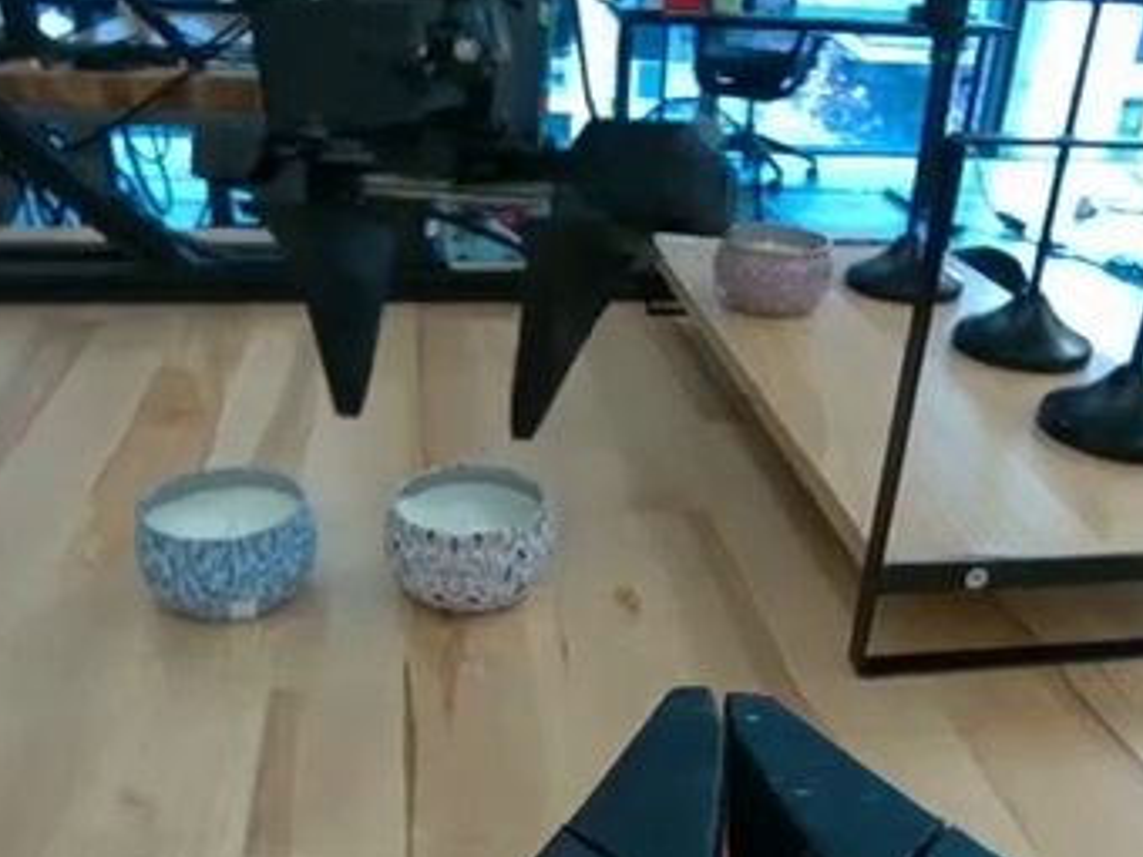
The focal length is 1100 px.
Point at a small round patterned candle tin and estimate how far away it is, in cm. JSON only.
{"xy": [468, 529], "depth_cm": 40.5}
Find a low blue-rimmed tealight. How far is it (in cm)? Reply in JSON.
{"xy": [223, 519], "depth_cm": 39.9}
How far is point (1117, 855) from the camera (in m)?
0.315
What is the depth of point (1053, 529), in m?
0.390
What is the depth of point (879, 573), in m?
0.366
